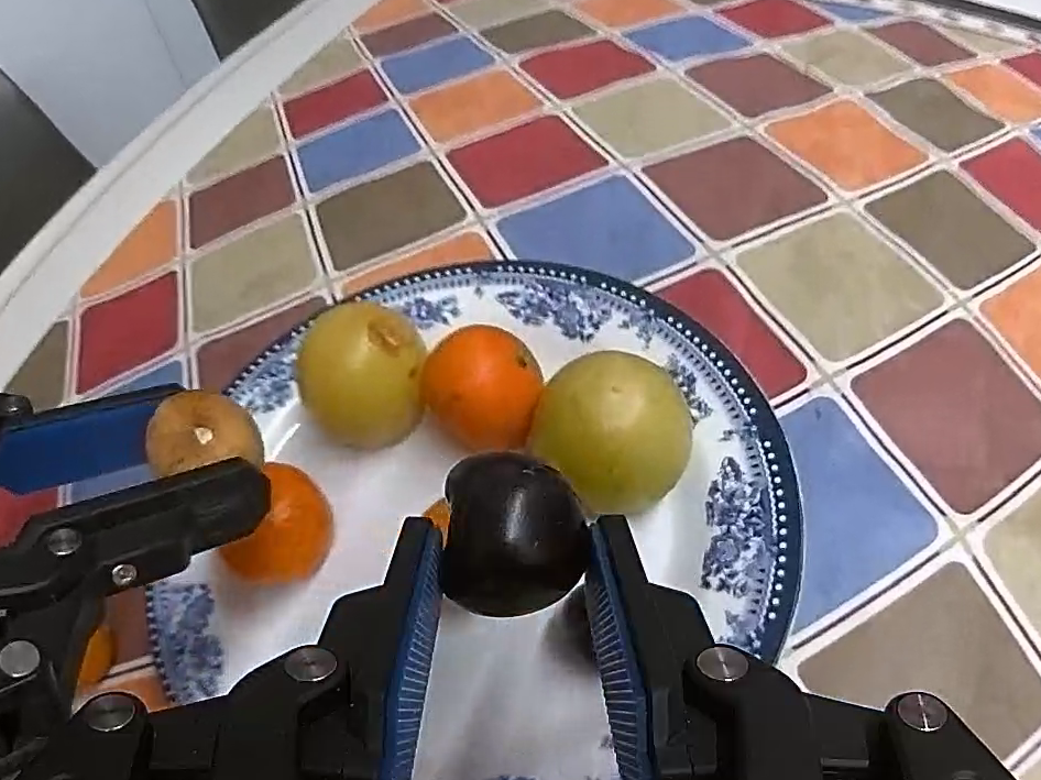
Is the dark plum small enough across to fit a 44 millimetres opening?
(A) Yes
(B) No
(A) Yes
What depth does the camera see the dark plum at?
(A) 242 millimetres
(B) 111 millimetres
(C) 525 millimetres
(B) 111 millimetres
